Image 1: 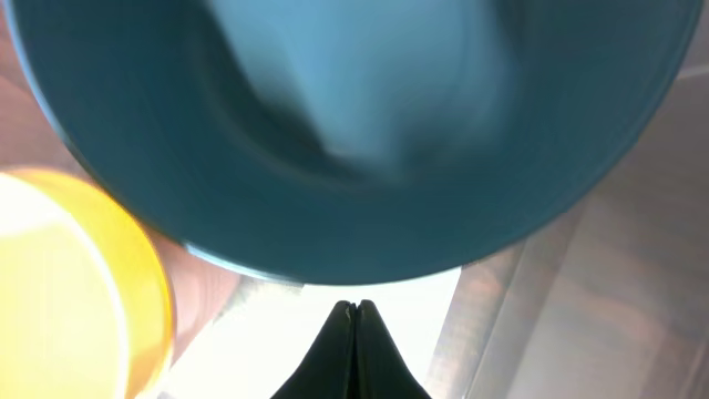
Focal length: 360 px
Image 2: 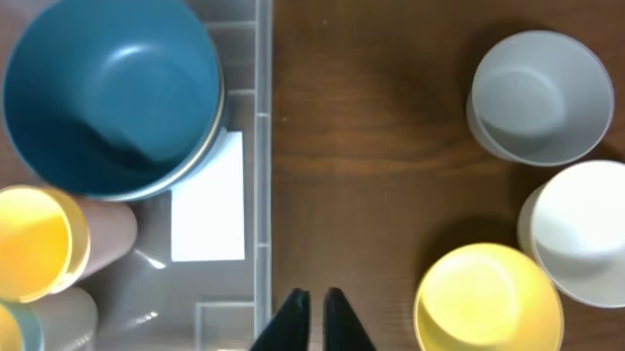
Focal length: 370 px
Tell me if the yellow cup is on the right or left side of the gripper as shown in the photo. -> Left.
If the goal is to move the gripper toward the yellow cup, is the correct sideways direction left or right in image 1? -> Left.
